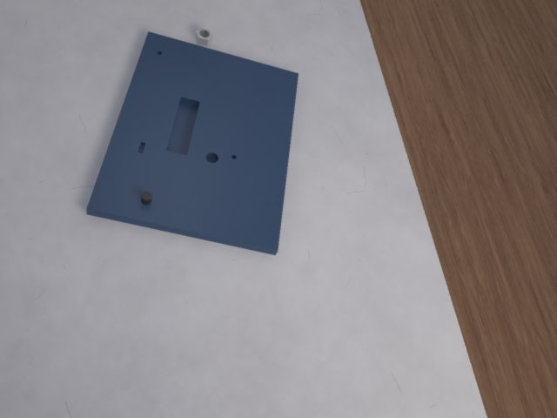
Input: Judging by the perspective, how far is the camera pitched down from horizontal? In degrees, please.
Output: 56°
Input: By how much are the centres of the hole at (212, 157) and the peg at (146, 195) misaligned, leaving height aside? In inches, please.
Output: 3 inches
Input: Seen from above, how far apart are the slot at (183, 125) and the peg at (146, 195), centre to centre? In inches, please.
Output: 3 inches
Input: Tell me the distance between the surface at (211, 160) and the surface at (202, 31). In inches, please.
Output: 6 inches
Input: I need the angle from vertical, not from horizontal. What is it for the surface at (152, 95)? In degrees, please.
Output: 90°
